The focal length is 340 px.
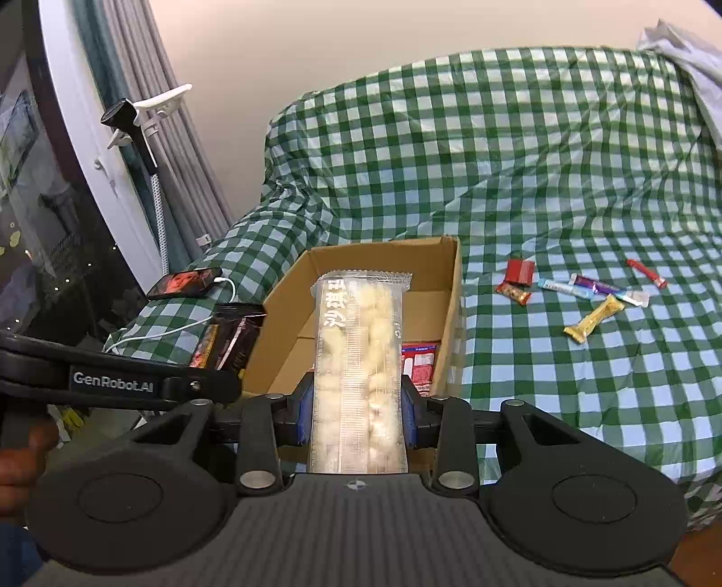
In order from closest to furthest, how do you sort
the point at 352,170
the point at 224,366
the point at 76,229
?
the point at 224,366 → the point at 352,170 → the point at 76,229

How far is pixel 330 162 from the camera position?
0.803 m

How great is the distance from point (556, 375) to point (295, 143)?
78.0cm

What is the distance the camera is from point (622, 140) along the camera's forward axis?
20.76 inches

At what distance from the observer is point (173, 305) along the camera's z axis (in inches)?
20.26

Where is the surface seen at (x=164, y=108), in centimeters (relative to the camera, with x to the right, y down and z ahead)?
(-51.9, -51.8, 68.9)

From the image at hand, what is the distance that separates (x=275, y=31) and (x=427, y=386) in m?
1.028

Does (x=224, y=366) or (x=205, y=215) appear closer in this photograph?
(x=224, y=366)

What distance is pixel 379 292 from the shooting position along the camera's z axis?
0.151m

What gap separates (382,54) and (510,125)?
0.393 m

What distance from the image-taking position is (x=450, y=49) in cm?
66.2

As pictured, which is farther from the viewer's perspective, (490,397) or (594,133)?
(594,133)

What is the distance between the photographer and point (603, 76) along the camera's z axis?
0.492m

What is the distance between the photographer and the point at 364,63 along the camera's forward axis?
0.754 meters

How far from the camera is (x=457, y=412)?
0.288 ft

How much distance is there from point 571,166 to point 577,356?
0.445m

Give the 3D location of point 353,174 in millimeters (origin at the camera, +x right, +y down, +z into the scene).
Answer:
(-10, -315, 799)

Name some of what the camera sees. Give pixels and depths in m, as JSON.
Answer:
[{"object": "pale puffed bar", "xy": [358, 370], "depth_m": 0.129}]
